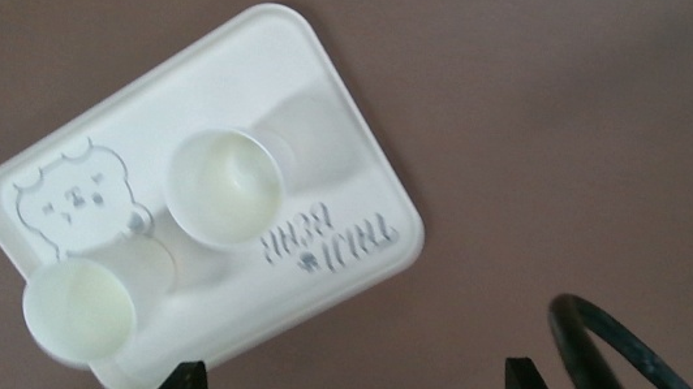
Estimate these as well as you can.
Query: Determine the vertical component, in the gripper camera image, of the tray at pixel <283, 64>'s offset from the gripper's pointing line.
[A] 122 millimeters down
[B] 122 millimeters up
Result: B
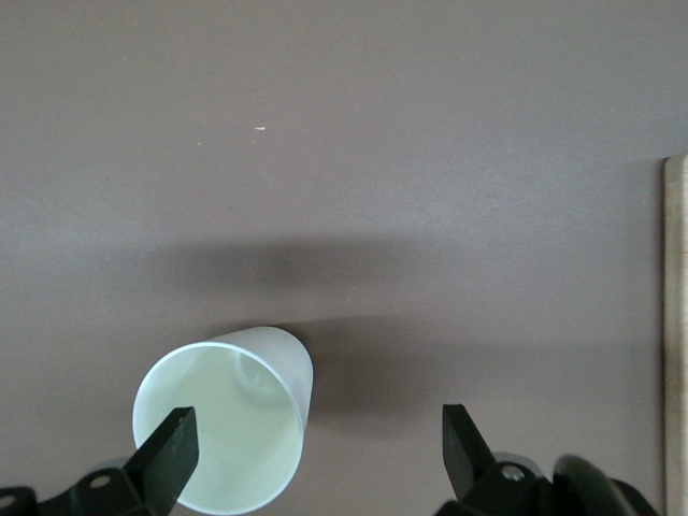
Query: Determine the vertical component, in the gripper camera image, of the tipped cup at pixel <226, 436>'s offset from the gripper's pointing line.
[A] 37 millimeters down
[B] 37 millimeters up
Result: A
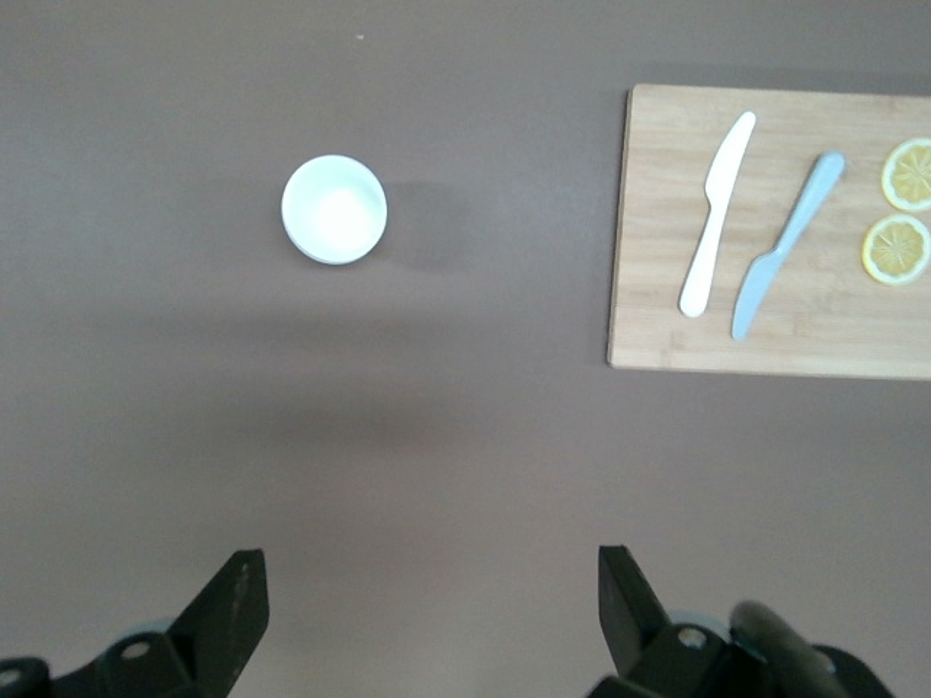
Query: Determine the vertical component, in the gripper camera image, of the cup's offset from the gripper's pointing line.
[A] 138 millimeters up
[B] 138 millimeters down
Result: A
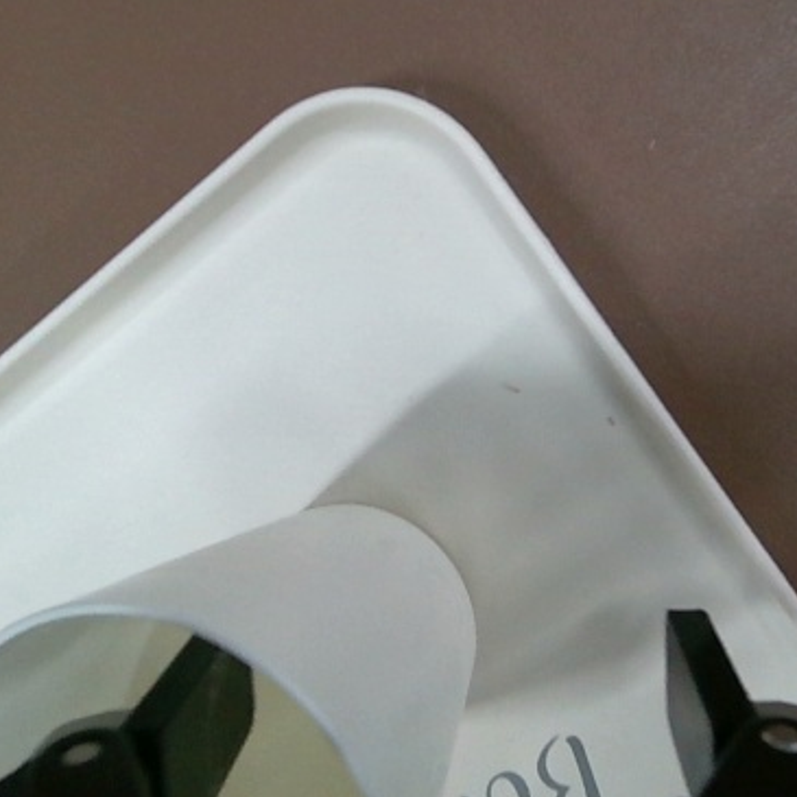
Query: Determine the vertical component, in the gripper camera image, of the tray at pixel <313, 306>'s offset from the gripper's pointing line.
[A] 61 millimeters up
[B] 61 millimeters down
Result: A
